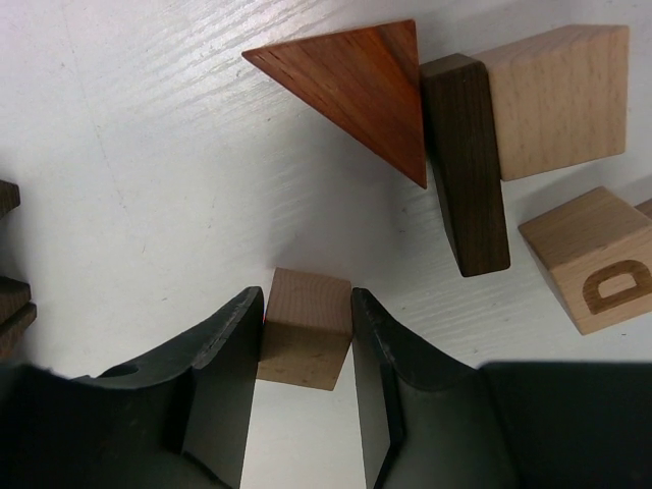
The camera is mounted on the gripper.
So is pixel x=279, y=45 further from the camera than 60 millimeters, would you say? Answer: Yes
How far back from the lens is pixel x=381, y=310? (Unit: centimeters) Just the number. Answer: 11.7
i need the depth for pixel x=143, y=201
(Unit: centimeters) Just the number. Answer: 15.0
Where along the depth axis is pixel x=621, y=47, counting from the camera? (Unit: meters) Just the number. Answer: 0.086
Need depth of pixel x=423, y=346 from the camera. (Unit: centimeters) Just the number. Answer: 9.0
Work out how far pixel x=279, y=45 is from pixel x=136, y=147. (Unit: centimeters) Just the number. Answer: 7.3
